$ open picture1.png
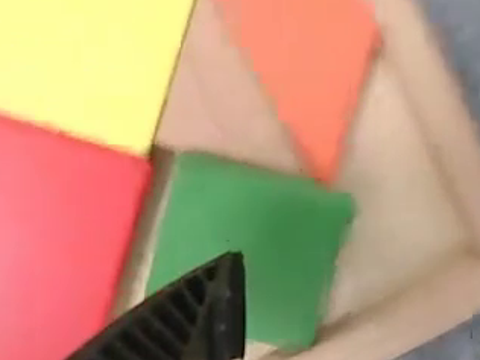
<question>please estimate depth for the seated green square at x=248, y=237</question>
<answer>About 14.3 cm.</answer>
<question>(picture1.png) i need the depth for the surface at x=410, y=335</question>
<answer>Close to 15.3 cm.</answer>
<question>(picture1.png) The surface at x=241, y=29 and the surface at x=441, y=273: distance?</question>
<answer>It's about 7.0 cm.</answer>
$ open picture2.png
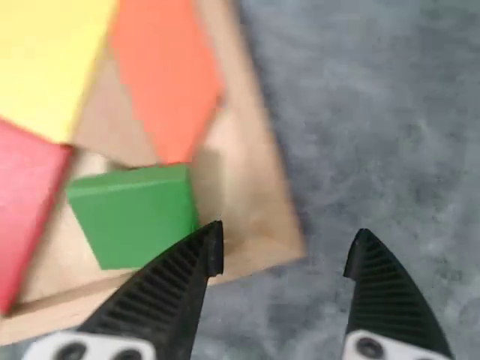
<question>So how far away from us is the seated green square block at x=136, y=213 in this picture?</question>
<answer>About 10.8 cm from the camera.</answer>
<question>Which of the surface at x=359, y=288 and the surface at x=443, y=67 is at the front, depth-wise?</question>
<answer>It looks like the surface at x=359, y=288 is nearer.</answer>
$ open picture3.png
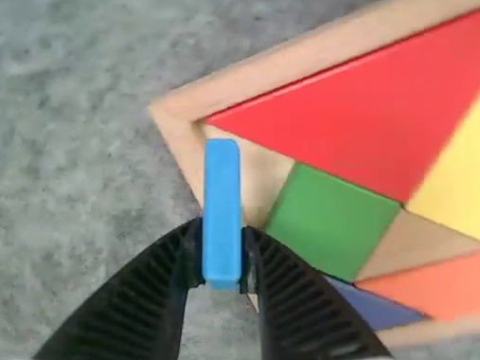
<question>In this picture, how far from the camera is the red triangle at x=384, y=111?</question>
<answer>12.4 cm from the camera.</answer>
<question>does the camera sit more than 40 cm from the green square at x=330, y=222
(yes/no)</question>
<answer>no</answer>
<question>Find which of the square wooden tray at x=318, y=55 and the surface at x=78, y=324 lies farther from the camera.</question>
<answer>The square wooden tray at x=318, y=55 is further.</answer>
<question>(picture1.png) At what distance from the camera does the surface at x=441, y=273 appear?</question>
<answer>15.1 cm from the camera.</answer>
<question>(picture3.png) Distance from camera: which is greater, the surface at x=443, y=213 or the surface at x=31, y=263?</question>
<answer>The surface at x=31, y=263 is farther.</answer>
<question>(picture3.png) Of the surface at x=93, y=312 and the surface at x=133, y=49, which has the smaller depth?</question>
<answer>The nearer one is the surface at x=93, y=312.</answer>
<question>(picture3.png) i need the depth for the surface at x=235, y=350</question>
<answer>It's roughly 19.0 cm from the lens.</answer>
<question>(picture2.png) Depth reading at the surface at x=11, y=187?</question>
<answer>Estimated at 10.8 cm.</answer>
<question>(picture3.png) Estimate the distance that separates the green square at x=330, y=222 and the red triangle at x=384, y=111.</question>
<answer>Best guess: 4.2 cm.</answer>
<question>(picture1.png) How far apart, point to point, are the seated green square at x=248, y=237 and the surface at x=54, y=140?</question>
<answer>It's about 4.4 cm.</answer>
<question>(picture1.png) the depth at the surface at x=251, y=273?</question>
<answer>The depth is 14.4 cm.</answer>
